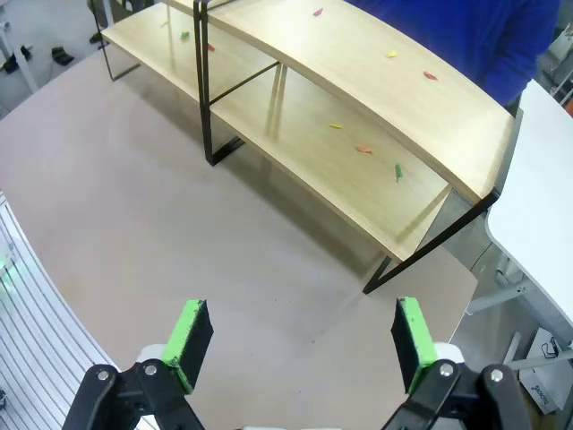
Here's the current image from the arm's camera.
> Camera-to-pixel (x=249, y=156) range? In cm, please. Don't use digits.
sixty-seven centimetres
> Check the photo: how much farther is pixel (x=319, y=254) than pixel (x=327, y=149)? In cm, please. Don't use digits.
nine centimetres
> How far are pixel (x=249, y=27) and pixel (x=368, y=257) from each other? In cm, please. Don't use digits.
forty-five centimetres
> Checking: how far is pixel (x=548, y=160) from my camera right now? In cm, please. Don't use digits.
eighty-seven centimetres
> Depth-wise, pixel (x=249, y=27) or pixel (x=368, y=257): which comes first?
pixel (x=249, y=27)
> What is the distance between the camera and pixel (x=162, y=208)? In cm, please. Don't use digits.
fifty-nine centimetres
